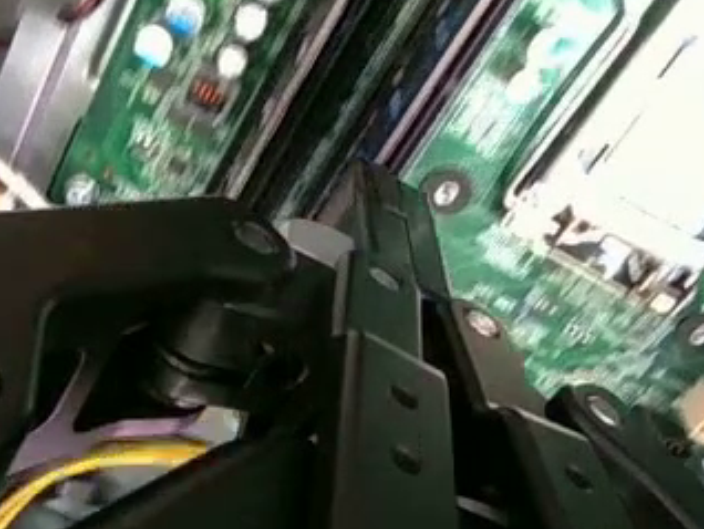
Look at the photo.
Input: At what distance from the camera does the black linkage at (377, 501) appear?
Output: Its depth is about 3.0 inches.
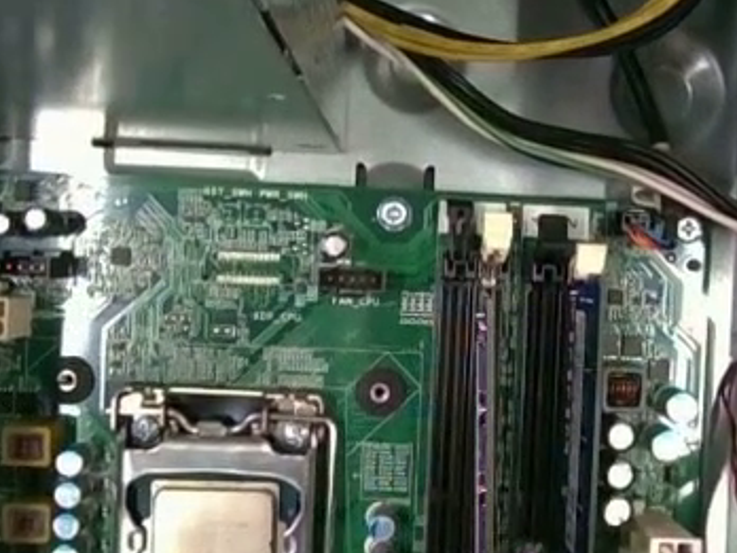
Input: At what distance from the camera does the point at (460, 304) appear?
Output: Its depth is about 7.9 inches.
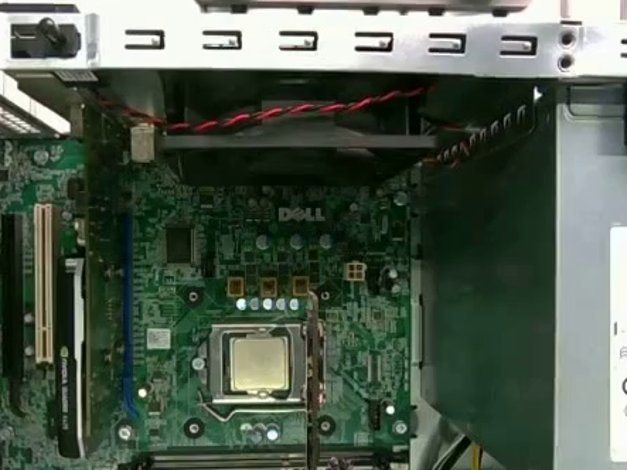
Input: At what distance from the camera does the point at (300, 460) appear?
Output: Its depth is about 12.2 inches.
